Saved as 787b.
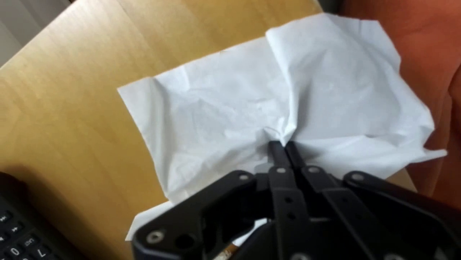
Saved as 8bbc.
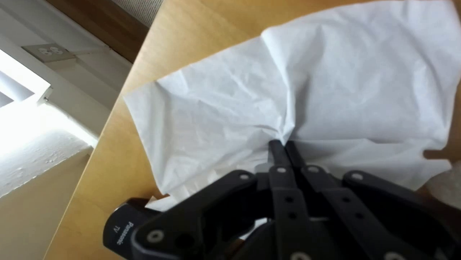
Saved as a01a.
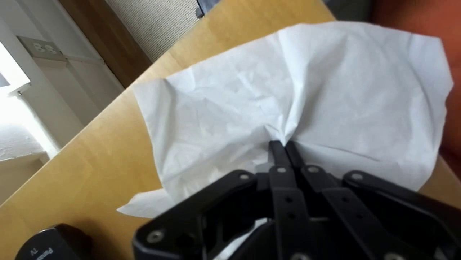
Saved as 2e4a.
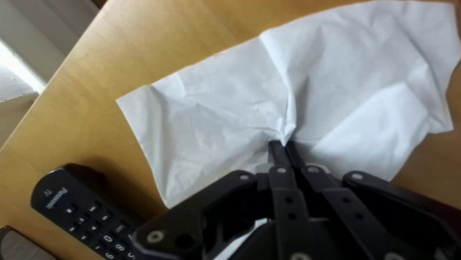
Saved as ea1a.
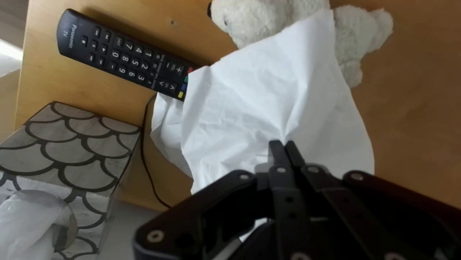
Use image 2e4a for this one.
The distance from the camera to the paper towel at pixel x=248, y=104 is 15.6 centimetres.
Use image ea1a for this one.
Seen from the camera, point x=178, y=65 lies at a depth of 29.6 centimetres.
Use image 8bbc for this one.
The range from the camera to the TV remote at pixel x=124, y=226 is 18.6 centimetres.
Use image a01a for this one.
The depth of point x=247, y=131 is 16.0 centimetres.
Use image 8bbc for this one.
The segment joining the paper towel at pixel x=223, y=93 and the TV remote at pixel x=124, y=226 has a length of 11.7 centimetres.
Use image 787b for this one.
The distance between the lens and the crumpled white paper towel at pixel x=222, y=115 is 16.2 centimetres.
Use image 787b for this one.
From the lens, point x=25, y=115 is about 17.5 centimetres away.
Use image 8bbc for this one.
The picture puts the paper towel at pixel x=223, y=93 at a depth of 15.8 centimetres.
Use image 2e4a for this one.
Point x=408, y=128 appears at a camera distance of 14.3 centimetres.
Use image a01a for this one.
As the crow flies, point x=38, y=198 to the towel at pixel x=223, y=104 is 16.7 centimetres.
